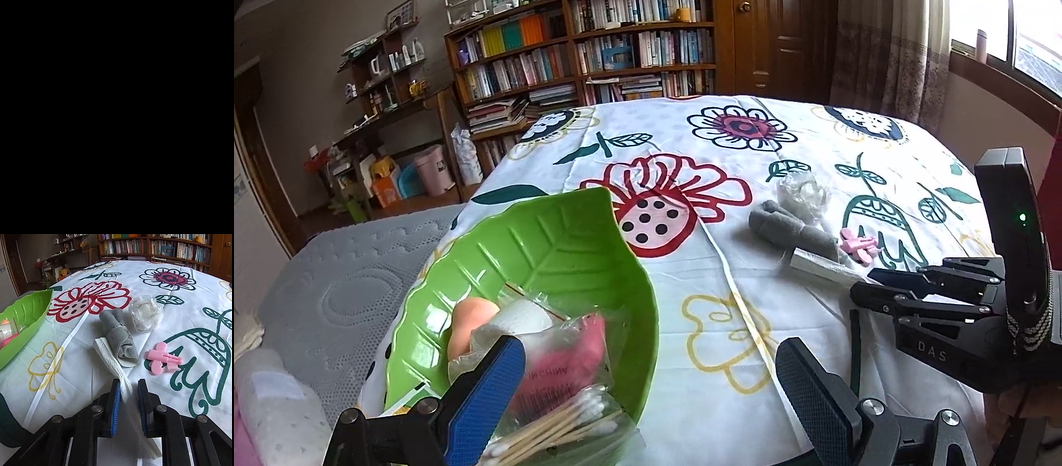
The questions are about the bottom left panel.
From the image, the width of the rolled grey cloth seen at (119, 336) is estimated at 26mm.
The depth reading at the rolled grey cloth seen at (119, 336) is 143mm.
